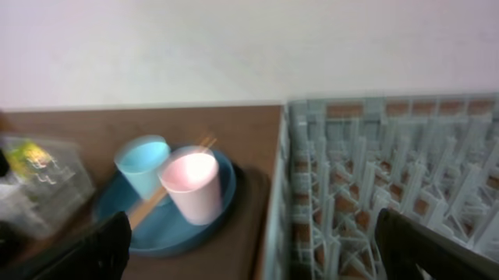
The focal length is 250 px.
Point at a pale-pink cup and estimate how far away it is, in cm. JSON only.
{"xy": [189, 179], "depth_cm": 37.7}
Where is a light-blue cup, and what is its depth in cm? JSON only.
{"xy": [141, 156], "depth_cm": 40.6}
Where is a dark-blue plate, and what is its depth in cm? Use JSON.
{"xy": [165, 236], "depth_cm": 35.8}
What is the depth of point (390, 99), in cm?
39.4
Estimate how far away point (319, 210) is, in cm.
34.7
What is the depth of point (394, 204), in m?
0.341
